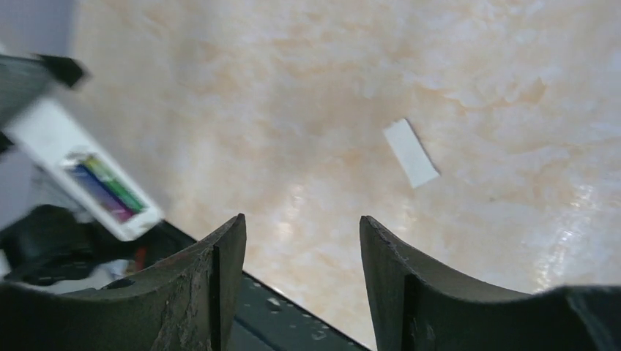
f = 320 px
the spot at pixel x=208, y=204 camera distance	41.5 centimeters
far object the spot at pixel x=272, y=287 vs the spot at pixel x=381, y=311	the spot at pixel x=272, y=287
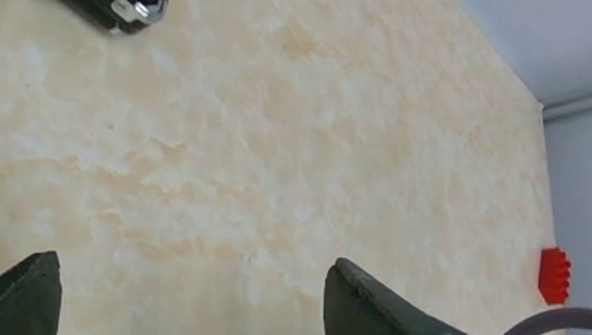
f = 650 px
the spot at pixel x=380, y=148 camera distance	56.8 centimeters
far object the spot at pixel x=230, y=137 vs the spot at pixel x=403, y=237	the spot at pixel x=403, y=237
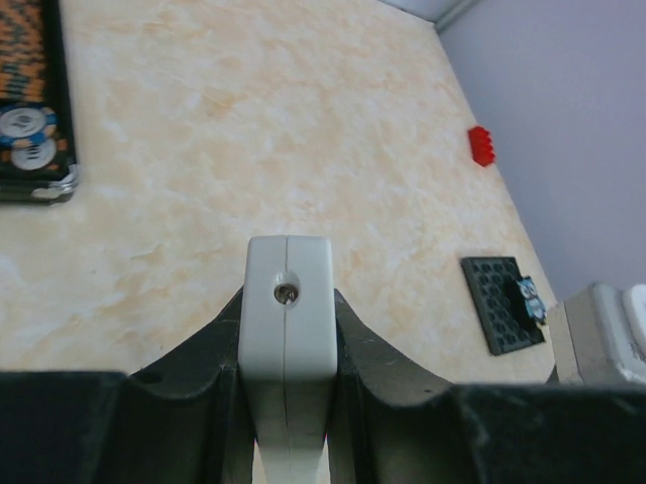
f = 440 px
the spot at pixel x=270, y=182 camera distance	42.2 centimeters
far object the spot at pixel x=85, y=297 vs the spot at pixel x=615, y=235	the spot at pixel x=615, y=235
